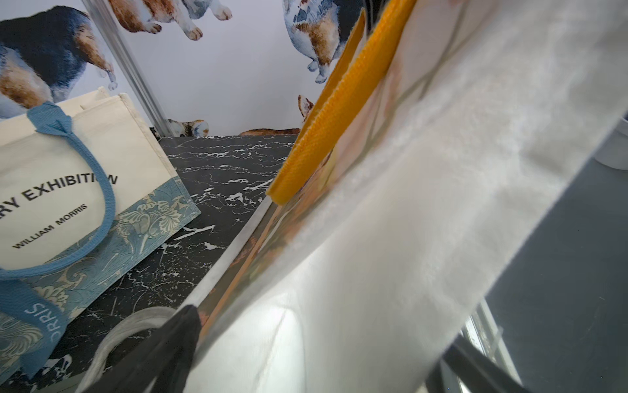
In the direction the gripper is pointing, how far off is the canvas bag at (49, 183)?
Approx. 7.5 in
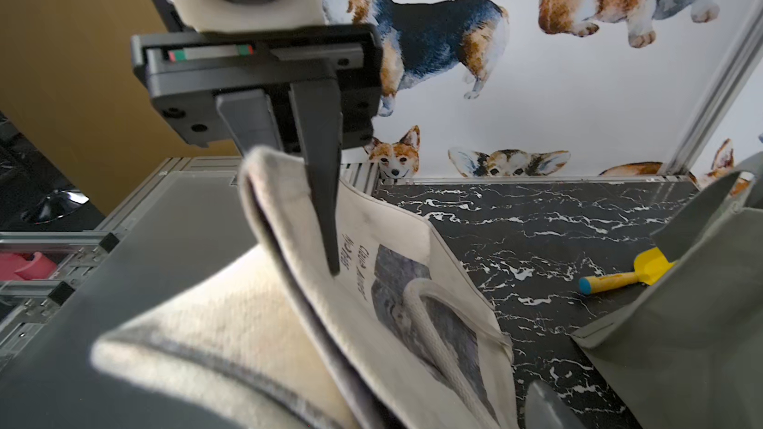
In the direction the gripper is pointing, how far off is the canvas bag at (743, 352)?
Approx. 5.5 in
